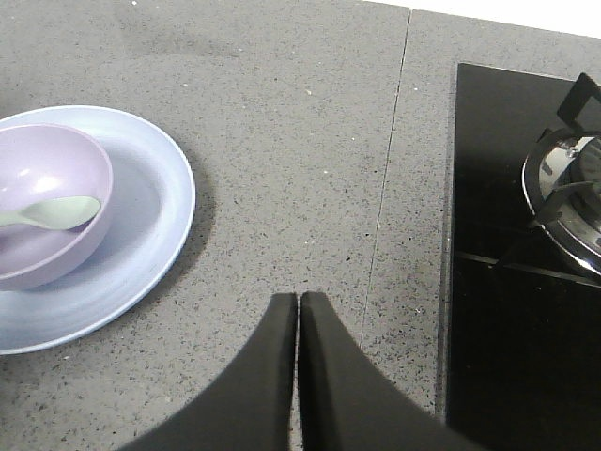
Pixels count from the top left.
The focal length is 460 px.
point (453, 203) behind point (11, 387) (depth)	10.1 cm
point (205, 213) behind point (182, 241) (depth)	5.4 cm
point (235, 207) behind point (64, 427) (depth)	10.7 cm
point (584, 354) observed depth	32.3 cm
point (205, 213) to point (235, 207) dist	2.6 cm
